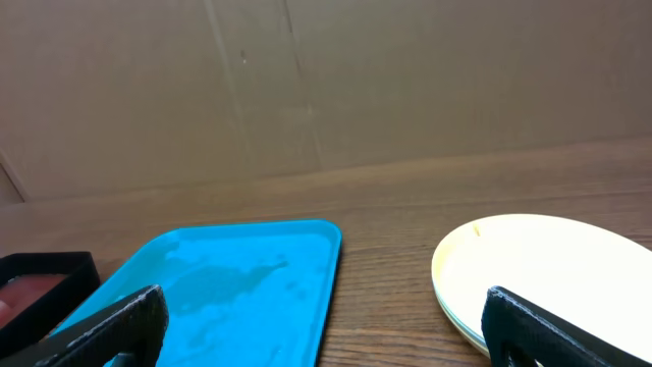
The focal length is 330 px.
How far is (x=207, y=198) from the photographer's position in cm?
63.9

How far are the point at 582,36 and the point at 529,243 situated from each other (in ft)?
1.137

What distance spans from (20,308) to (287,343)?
38.8 cm

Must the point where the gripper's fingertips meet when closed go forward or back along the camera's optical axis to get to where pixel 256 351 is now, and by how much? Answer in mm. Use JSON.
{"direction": "forward", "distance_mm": 202}

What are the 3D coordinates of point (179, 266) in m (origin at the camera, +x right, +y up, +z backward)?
(-0.193, -0.113, -0.443)

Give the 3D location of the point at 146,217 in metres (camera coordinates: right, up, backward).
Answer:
(-0.330, -0.066, -0.615)

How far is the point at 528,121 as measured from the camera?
1.767 feet

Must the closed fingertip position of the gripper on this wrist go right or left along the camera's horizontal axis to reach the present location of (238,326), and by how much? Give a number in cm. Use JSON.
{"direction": "left", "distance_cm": 8.3}

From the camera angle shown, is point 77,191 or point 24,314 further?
point 77,191

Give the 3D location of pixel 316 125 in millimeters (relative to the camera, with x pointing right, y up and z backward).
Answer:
(-13, 105, -618)

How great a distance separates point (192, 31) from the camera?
1.935ft

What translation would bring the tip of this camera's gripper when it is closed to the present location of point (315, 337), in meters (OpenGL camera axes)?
(-0.007, -0.101, -0.193)

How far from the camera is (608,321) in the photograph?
0.834 ft

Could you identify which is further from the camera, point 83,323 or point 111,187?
point 111,187

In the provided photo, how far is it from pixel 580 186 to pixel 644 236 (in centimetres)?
10.8

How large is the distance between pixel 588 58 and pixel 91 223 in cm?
90.1

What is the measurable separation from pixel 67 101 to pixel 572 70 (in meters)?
0.955

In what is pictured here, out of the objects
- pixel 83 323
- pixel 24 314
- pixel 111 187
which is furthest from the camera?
pixel 111 187

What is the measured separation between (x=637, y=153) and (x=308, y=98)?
50.5cm

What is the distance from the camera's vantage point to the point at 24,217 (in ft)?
2.462

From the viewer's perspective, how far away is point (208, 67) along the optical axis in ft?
2.010

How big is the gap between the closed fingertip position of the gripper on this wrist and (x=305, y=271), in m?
0.295

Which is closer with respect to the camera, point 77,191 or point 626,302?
point 626,302

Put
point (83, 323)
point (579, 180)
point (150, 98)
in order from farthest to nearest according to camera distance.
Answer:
point (150, 98) > point (579, 180) > point (83, 323)

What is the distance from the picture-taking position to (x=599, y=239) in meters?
0.302

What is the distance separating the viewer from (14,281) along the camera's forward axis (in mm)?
493

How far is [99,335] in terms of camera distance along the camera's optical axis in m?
0.068
